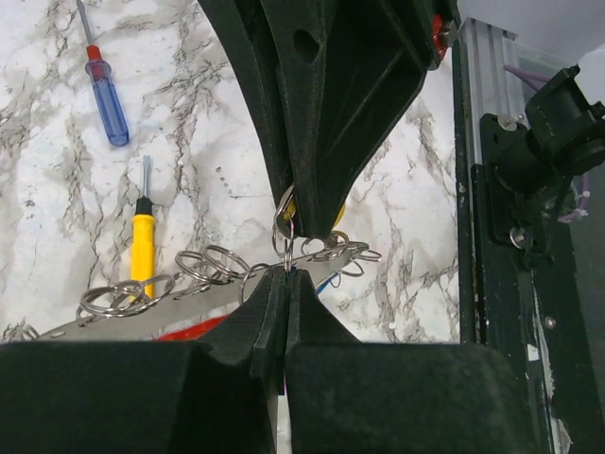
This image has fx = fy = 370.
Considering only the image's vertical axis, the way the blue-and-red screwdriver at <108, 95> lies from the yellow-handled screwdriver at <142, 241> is up.
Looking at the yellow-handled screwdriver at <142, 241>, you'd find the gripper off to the right in this shot.
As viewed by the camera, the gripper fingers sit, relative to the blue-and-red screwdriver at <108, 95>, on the right.
